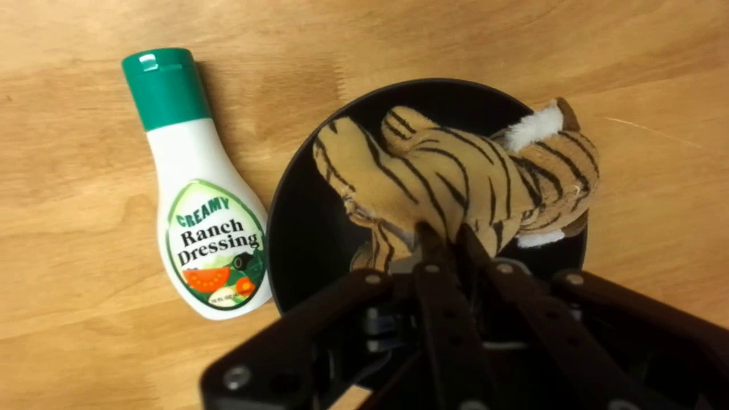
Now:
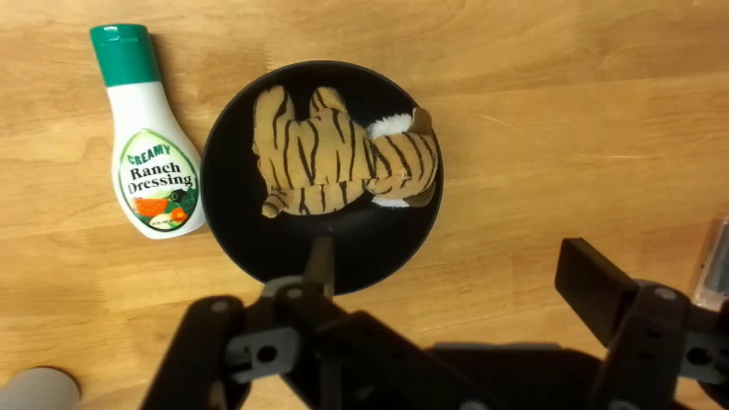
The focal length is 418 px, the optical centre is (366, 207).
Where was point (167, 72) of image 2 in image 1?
[217, 106]
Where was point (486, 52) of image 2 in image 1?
[611, 37]
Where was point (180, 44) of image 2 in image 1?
[230, 70]
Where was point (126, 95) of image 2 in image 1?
[171, 139]
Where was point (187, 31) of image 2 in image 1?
[239, 53]
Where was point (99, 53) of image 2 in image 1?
[135, 89]
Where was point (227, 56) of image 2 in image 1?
[288, 78]
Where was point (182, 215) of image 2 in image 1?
[249, 286]
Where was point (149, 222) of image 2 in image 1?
[208, 299]
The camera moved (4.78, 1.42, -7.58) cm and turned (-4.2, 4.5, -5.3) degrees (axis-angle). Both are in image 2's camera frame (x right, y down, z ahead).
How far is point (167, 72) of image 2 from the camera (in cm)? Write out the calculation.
Match in image 1: (217, 106)
Lens distortion: small
Without the rotation = (217, 106) rotated by (4.2, -4.5, 5.3) degrees = (187, 53)
Shift in x = 187 - 167 = 20 px
Pixels from centre = 187 - 366 = -179 px
Depth = (focal length * move right - pixels from centre * move ahead) / shift = (418 * 4.78 - (-179) * (-7.58)) / 20 = (1998.04 - 1356.82) / 20 = 641.22 / 20 = 32.1 cm
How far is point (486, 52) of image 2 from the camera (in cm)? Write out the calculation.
Match in image 1: (611, 37)
Lens distortion: small
Without the rotation = (611, 37) rotated by (4.2, -4.5, 5.3) degrees = (591, 30)
Shift in x = 591 - 486 = 105 px
Pixels from centre = 591 - 366 = 225 px
Depth = (focal length * move right - pixels from centre * move ahead) / shift = (418 * 4.78 - 225 * (-7.58)) / 105 = (1998.04 - (-1705.5)) / 105 = 3703.54 / 105 = 35.3 cm
